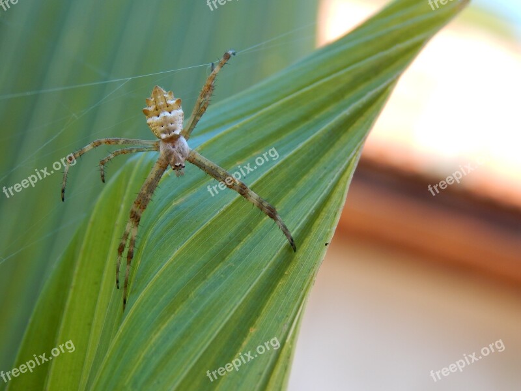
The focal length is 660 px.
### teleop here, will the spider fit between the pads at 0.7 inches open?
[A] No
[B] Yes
A

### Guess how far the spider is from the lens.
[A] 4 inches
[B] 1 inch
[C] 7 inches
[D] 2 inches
A

